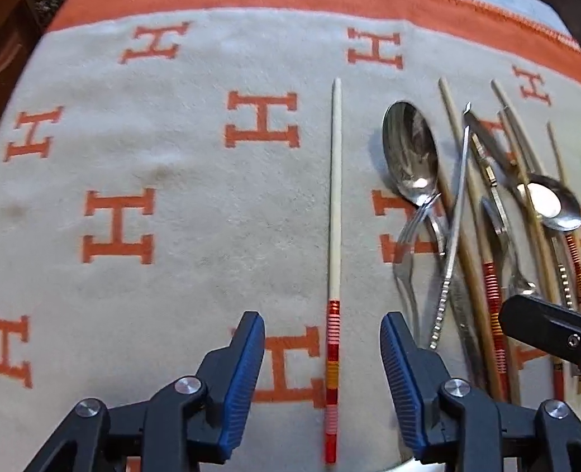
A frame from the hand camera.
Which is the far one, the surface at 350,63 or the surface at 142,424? The surface at 350,63 sits farther back.
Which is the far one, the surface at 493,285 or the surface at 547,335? The surface at 493,285 sits farther back.
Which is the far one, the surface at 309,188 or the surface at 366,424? The surface at 309,188 sits farther back.
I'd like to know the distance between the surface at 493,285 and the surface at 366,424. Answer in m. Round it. The distance is about 0.11 m.
